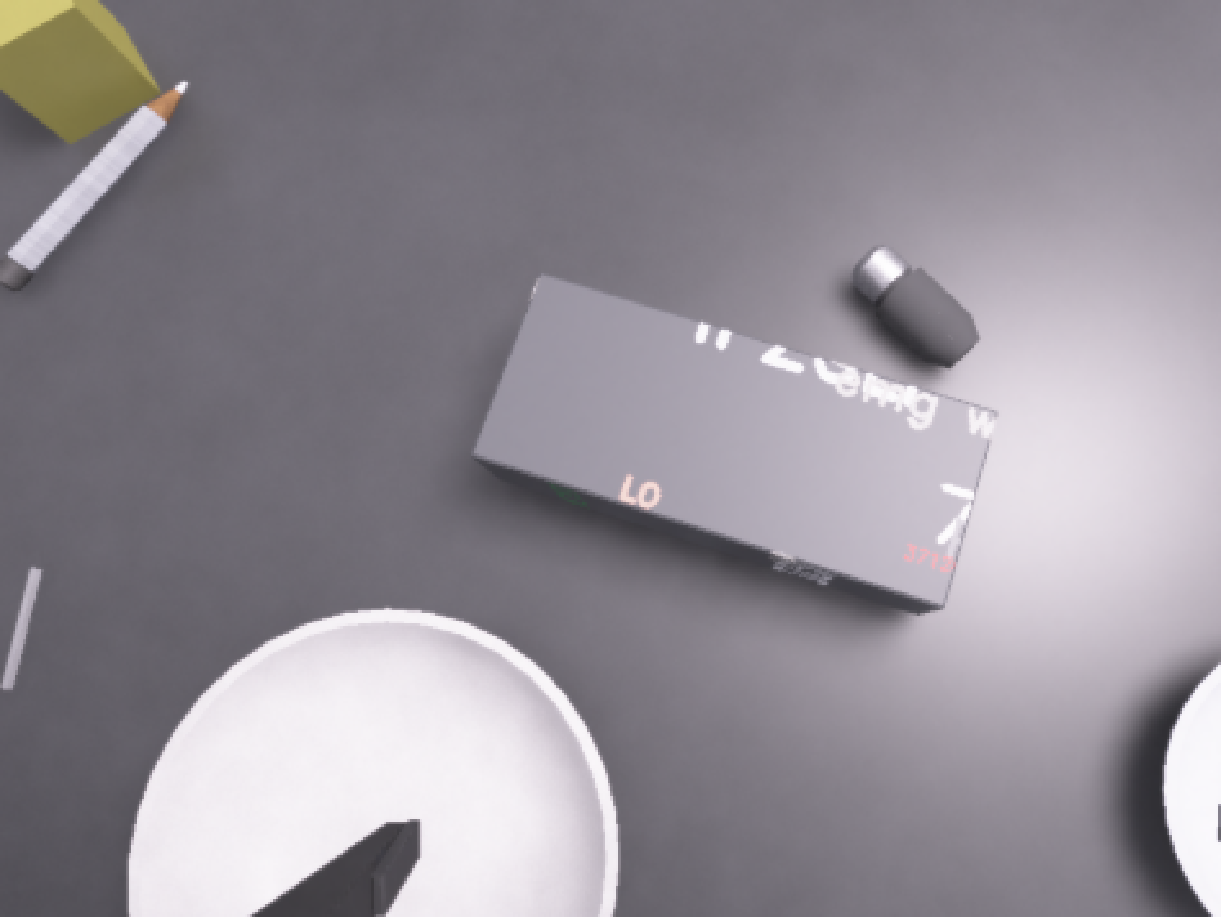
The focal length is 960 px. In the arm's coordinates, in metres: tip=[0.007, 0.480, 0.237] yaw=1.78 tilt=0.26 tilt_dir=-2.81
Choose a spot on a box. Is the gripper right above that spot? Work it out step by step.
Box: at (738, 444)
Spot straight below the gripper: (770, 742)
Offset right in the image ≈ -0.007 m
Offset up in the image ≈ 0.078 m
Image right, in the arm's axes = (cos(yaw), sin(yaw)) = (cos(1.78), sin(1.78)) = (-0.208, 0.978)
Image up, in the arm's axes = (-sin(yaw), cos(yaw)) = (-0.978, -0.208)
Move = offset right × image right + offset up × image up = -0.007 × (-0.208, 0.978) + 0.078 × (-0.978, -0.208) = (-0.075, -0.023) m
New position = tip + move = (0.007, 0.480) + (-0.075, -0.023) = (-0.068, 0.457) m
Length of the move = √((-0.075)² + (-0.023)²) = 0.078 m
Lined up (within 0.02 m)? 0.078 ≥ 0.02, so no
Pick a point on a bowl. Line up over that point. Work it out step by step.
Bowl: at (372, 758)
Spot straight below the gripper: (770, 742)
Offset right in the image ≈ -0.112 m
Offset up in the image ≈ -0.002 m
Image right, in the arm's axes = (cos(yaw), sin(yaw)) = (cos(1.78), sin(1.78)) = (-0.208, 0.978)
Image up, in the arm's axes = (-sin(yaw), cos(yaw)) = (-0.978, -0.208)
Move = offset right × image right + offset up × image up = -0.112 × (-0.208, 0.978) + (-0.002) × (-0.978, -0.208) = (0.025, -0.109) m
New position = tip + move = (0.007, 0.480) + (0.025, -0.109) = (0.032, 0.371) m
Length of the move = √(0.025² + (-0.109)²) = 0.112 m
Lined up to begin with (within 0.02 m)? 0.112 ≥ 0.02, so no
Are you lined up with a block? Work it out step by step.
Block: at (52, 60)
Spot straight below the gripper: (770, 742)
Offset right in the image ≈ -0.207 m
Offset up in the image ≈ 0.203 m
Image right, in the arm's axes = (cos(yaw), sin(yaw)) = (cos(1.78), sin(1.78)) = (-0.208, 0.978)
Image up, in the arm's axes = (-sin(yaw), cos(yaw)) = (-0.978, -0.208)
Move = offset right × image right + offset up × image up = -0.207 × (-0.208, 0.978) + 0.203 × (-0.978, -0.208) = (-0.155, -0.245) m
New position = tip + move = (0.007, 0.480) + (-0.155, -0.245) = (-0.148, 0.235) m
Length of the move = √((-0.155)² + (-0.245)²) = 0.290 m
Lined up (within 0.02 m)? 0.290 ≥ 0.02, so no
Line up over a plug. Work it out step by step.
Plug: at (915, 307)
Spot straight below the gripper: (770, 742)
Offset right in the image ≈ 0.045 m
Offset up in the image ≈ 0.121 m
Image right, in the arm's axes = (cos(yaw), sin(yaw)) = (cos(1.78), sin(1.78)) = (-0.208, 0.978)
Image up, in the arm's axes = (-sin(yaw), cos(yaw)) = (-0.978, -0.208)
Move = offset right × image right + offset up × image up = 0.045 × (-0.208, 0.978) + 0.121 × (-0.978, -0.208) = (-0.128, 0.019) m
New position = tip + move = (0.007, 0.480) + (-0.128, 0.019) = (-0.121, 0.499) m
Length of the move = √((-0.128)² + 0.019²) = 0.129 m
Lined up to begin with (within 0.02 m)? 0.129 ≥ 0.02, so no
